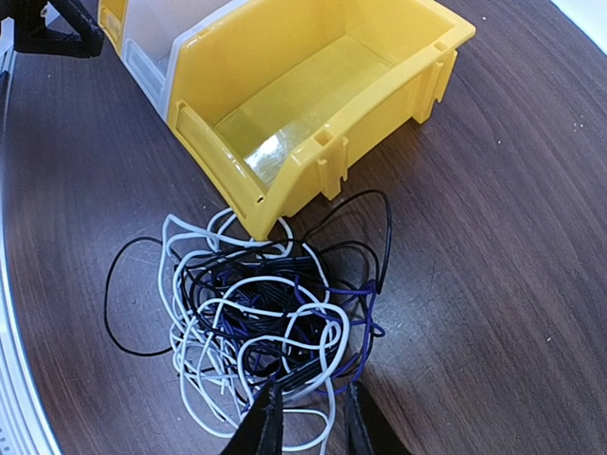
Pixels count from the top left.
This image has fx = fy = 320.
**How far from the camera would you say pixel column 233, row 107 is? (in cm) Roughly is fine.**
About 24 cm.

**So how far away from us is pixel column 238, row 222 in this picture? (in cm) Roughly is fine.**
It's roughly 22 cm from the lens.

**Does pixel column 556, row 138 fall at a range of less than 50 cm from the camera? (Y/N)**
Y

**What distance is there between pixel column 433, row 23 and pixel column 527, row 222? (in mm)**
My estimate is 149 mm.

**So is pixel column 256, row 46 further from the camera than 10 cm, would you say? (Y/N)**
Y

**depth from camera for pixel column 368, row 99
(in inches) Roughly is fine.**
The camera is 6 in from pixel column 368, row 99.

